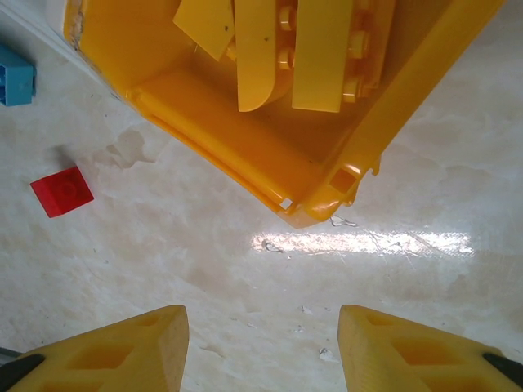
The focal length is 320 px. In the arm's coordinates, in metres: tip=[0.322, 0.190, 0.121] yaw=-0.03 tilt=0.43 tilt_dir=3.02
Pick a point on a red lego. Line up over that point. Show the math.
Red lego: at (62, 191)
Going straight down, the gripper lands at: (342, 190)
Offset right in the image ≈ -0.215 m
Offset up in the image ≈ -0.028 m
Image right, in the arm's axes = (cos(yaw), sin(yaw)) = (cos(-0.03), sin(-0.03)) = (1.000, -0.030)
Image up, in the arm's axes = (-sin(yaw), cos(yaw)) = (0.030, 1.000)
Move = offset right × image right + offset up × image up = -0.215 × (1.000, -0.030) + (-0.028) × (0.030, 1.000) = (-0.216, -0.022) m
Target = tip + move = (0.322, 0.190) + (-0.216, -0.022) = (0.106, 0.168) m
Distance to move = √((-0.216)² + (-0.022)²) = 0.217 m
Lined up before moving (within 0.02 m)? 0.217 ≥ 0.02, so no
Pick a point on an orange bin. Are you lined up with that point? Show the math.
Orange bin: at (221, 131)
Going straight down, the gripper lands at: (342, 190)
Offset right in the image ≈ -0.056 m
Offset up in the image ≈ 0.035 m
Image right, in the arm's axes = (cos(yaw), sin(yaw)) = (cos(-0.03), sin(-0.03)) = (1.000, -0.030)
Image up, in the arm's axes = (-sin(yaw), cos(yaw)) = (0.030, 1.000)
Move = offset right × image right + offset up × image up = -0.056 × (1.000, -0.030) + 0.035 × (0.030, 1.000) = (-0.055, 0.037) m
Target = tip + move = (0.322, 0.190) + (-0.055, 0.037) = (0.267, 0.227) m
Distance to move = √((-0.055)² + 0.037²) = 0.066 m
Lined up (within 0.02 m)? 0.066 ≥ 0.02, so no
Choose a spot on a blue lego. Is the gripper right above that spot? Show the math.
Blue lego: at (15, 75)
Going straight down, the gripper lands at: (342, 190)
Offset right in the image ≈ -0.235 m
Offset up in the image ≈ 0.059 m
Image right, in the arm's axes = (cos(yaw), sin(yaw)) = (cos(-0.03), sin(-0.03)) = (1.000, -0.030)
Image up, in the arm's axes = (-sin(yaw), cos(yaw)) = (0.030, 1.000)
Move = offset right × image right + offset up × image up = -0.235 × (1.000, -0.030) + 0.059 × (0.030, 1.000) = (-0.233, 0.066) m
Target = tip + move = (0.322, 0.190) + (-0.233, 0.066) = (0.089, 0.256) m
Distance to move = √((-0.233)² + 0.066²) = 0.242 m
Lined up (within 0.02 m)? 0.242 ≥ 0.02, so no
